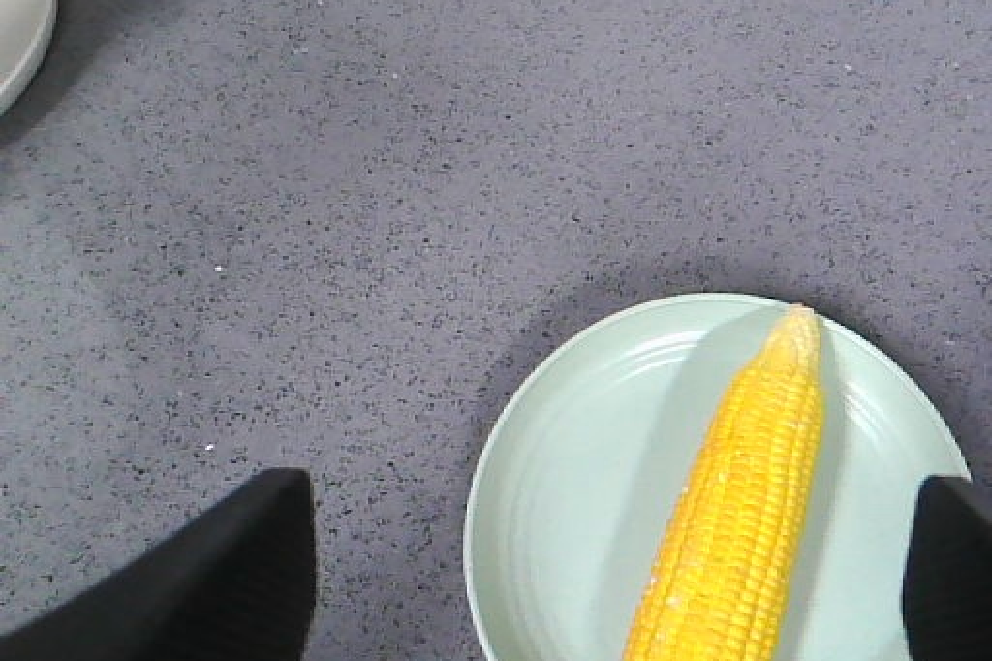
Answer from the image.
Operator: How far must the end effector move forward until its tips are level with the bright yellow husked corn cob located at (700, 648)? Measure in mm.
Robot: 162 mm.
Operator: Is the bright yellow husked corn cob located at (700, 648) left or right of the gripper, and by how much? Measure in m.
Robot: 0.029 m right.
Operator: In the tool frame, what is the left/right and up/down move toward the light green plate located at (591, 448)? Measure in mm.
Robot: 9 mm left; 132 mm down.
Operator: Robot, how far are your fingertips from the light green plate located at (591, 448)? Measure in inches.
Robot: 11.2 in.
